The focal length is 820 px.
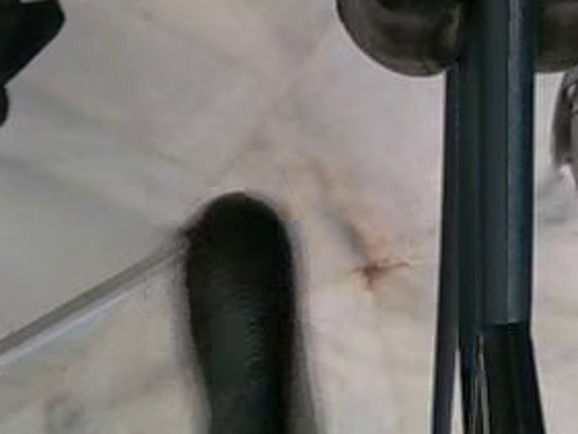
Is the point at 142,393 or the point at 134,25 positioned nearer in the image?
the point at 134,25

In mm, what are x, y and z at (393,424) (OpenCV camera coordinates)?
(139, 269, 1087)

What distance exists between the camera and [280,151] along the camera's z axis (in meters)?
0.89

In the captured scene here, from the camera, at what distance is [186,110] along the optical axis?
876 millimetres

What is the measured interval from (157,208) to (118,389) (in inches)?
10.98

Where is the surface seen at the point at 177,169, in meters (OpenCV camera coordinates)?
(-0.117, -0.053, 0.916)

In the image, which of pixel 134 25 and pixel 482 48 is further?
pixel 134 25

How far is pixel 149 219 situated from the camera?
956 mm

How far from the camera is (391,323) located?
39.28 inches

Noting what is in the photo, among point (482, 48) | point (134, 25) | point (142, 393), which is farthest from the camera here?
point (142, 393)

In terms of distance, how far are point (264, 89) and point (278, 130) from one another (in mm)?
49

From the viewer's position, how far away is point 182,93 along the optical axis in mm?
867

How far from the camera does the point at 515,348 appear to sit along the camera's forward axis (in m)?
0.08

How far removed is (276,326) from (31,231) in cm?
94.4

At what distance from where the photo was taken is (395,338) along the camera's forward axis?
39.74 inches

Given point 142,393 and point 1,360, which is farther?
point 142,393

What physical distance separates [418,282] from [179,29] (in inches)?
15.47

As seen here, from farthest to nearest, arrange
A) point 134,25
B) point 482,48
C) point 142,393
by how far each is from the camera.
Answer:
point 142,393, point 134,25, point 482,48

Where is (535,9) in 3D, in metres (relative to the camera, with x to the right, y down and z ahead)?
(0.022, -0.019, 0.071)

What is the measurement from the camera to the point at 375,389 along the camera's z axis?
1.06 metres

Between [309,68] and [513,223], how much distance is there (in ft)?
2.53

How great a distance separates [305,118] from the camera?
862 mm
